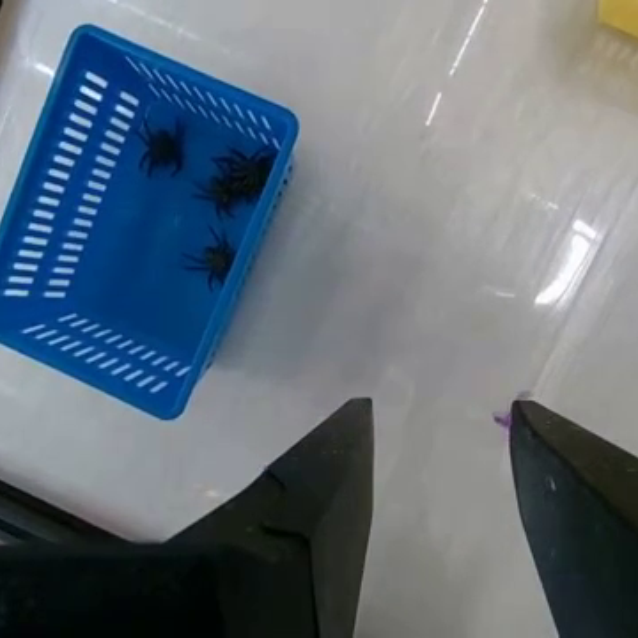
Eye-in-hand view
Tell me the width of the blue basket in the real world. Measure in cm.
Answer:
Somewhere near 11.6 cm.
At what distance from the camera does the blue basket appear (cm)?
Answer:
Close to 31.6 cm.
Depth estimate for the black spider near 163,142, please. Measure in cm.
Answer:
The camera is 30.6 cm from the black spider near 163,142.
